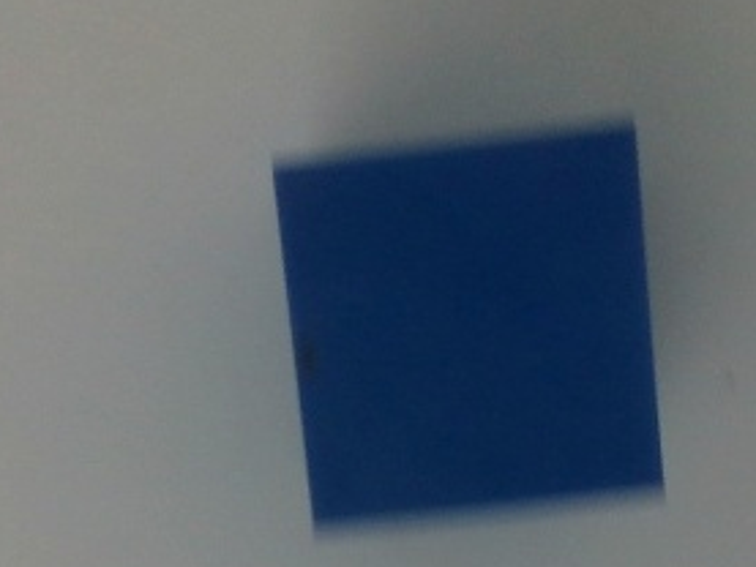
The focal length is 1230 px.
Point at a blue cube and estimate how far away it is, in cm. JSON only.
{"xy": [465, 246], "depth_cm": 16.9}
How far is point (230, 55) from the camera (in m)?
0.217
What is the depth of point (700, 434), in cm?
22.5
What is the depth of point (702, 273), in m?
0.222
